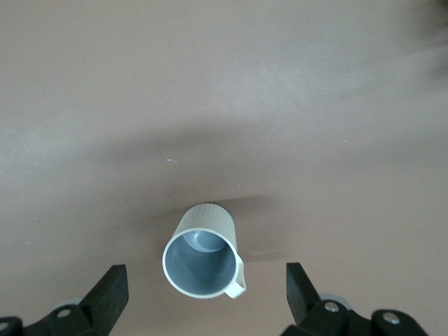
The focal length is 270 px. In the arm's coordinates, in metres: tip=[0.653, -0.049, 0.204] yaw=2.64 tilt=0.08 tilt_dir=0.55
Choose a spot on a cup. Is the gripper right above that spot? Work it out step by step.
Cup: at (204, 260)
Spot straight below the gripper: (222, 184)
Error right in the picture ≈ -0.025 m
Error up in the picture ≈ -0.102 m
Picture right, in the arm's axes = (cos(yaw), sin(yaw)) = (cos(2.64), sin(2.64)) = (-0.877, 0.481)
Picture up, in the arm's axes = (-sin(yaw), cos(yaw)) = (-0.481, -0.877)
Move = error right · picture right + error up · picture up = -0.025 · (-0.877, 0.481) + (-0.102) · (-0.481, -0.877) = (0.071, 0.077) m
New position = tip + move = (0.653, -0.049) + (0.071, 0.077) = (0.724, 0.028) m
Distance to move = √(0.071² + 0.077²) = 0.105 m
Lined up (within 0.02 m)? 0.105 ≥ 0.02, so no
